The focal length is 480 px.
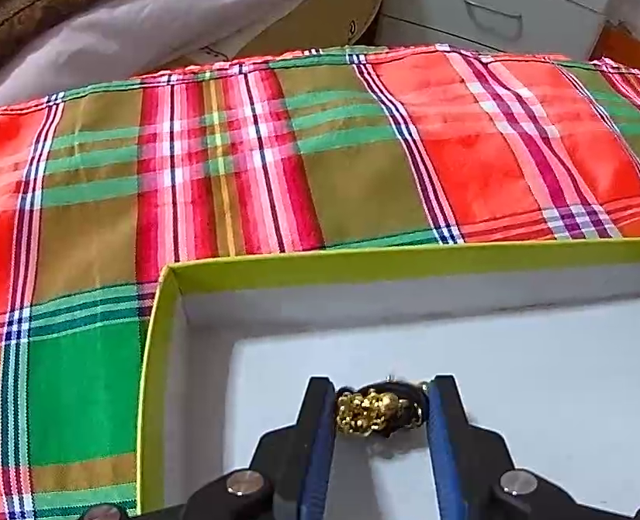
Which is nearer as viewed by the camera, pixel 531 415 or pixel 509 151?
pixel 531 415

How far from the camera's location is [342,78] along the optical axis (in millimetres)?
226

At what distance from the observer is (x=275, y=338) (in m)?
0.145

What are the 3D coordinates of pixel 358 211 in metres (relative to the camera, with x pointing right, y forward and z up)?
(0.014, 0.176, 0.018)

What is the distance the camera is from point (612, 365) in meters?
0.144

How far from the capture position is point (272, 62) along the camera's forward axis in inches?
9.14

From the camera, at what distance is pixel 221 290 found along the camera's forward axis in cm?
13.1

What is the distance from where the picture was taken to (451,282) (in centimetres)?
14.2

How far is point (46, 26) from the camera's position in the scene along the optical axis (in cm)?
30.6

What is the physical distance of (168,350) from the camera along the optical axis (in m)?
0.118

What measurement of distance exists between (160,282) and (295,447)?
0.056m

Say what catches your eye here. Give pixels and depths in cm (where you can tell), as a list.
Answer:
- red-and-green plaid cloth [230,170]: 18.4 cm
- gold beaded bracelet [375,411]

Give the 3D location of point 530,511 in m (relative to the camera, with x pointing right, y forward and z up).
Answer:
(0.032, 0.063, -0.040)

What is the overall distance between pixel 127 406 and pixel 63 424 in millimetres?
22

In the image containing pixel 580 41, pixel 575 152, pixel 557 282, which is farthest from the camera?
pixel 580 41

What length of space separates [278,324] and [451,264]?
0.180 ft

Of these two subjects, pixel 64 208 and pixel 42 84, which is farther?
pixel 42 84

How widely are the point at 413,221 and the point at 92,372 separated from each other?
125 mm
